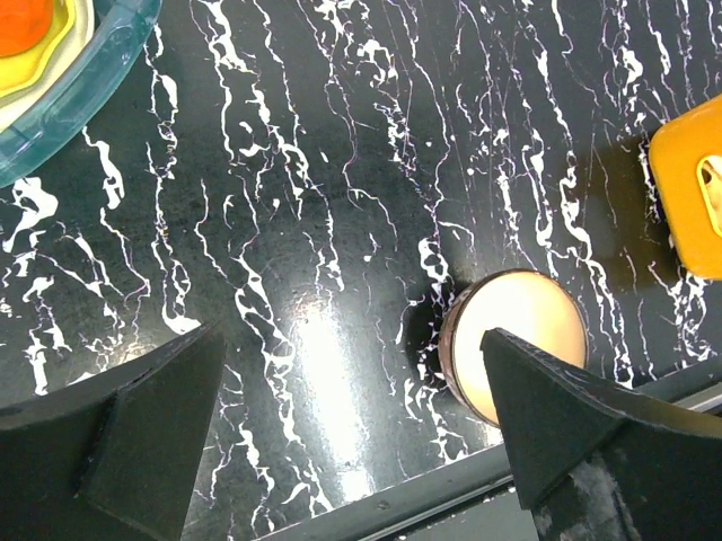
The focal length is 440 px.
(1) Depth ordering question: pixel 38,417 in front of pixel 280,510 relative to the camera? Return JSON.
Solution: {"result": true}
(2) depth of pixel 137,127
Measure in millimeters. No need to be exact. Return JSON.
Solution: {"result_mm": 339}
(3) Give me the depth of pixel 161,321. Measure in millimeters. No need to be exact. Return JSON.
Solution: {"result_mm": 333}
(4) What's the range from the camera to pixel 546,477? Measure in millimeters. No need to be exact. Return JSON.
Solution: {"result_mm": 99}
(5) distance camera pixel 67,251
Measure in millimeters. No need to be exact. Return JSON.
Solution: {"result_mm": 318}
